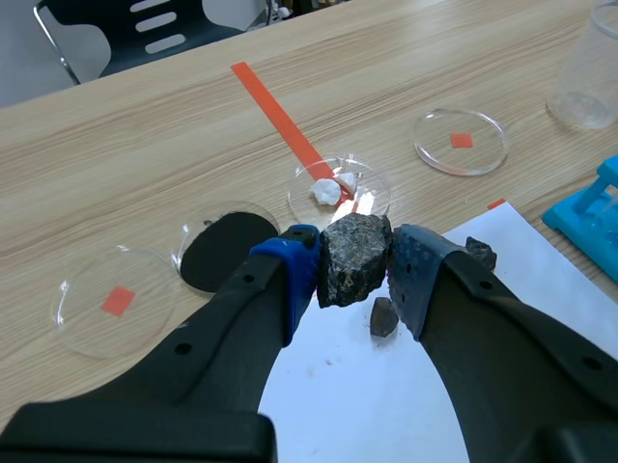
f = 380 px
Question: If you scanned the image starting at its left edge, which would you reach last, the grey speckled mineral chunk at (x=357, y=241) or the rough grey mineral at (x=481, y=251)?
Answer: The rough grey mineral

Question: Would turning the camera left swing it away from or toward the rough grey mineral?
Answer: Away from

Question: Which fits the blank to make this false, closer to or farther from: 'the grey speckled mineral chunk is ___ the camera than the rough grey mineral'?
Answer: Farther from

